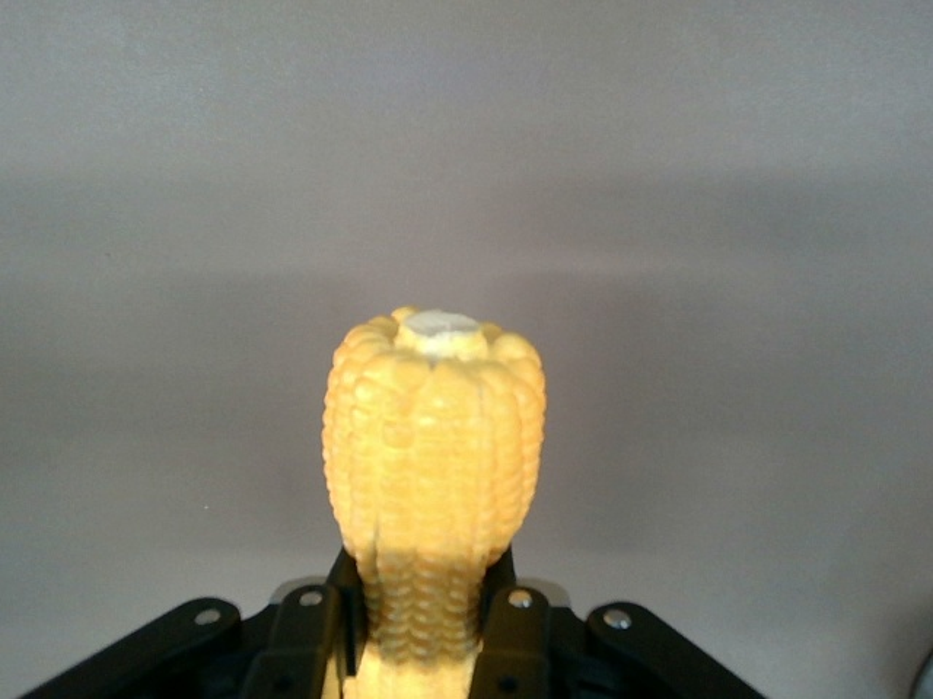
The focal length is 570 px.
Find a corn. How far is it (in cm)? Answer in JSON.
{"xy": [432, 436], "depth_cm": 11.2}
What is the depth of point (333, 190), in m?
0.253
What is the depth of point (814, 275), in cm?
26.5
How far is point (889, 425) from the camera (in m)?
0.294
